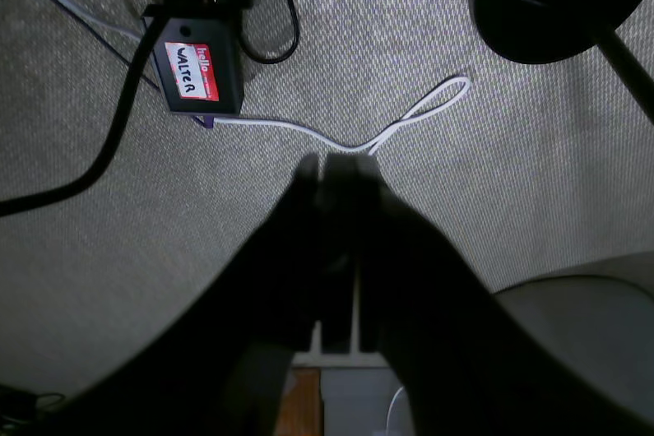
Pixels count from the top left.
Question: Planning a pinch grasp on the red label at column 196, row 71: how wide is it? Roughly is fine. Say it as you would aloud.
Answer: Five centimetres.

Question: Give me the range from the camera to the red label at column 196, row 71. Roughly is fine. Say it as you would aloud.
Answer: Fifty-five centimetres.

